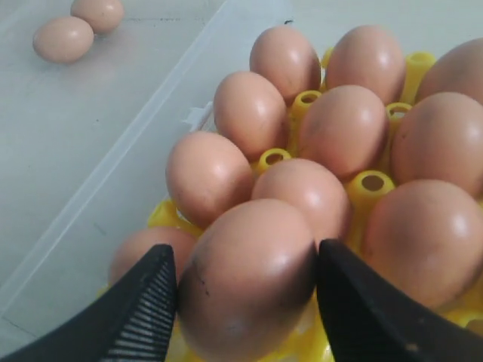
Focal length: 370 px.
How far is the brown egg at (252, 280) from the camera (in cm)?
11.0
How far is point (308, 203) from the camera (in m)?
0.145
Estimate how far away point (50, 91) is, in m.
0.364
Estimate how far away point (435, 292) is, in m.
0.129
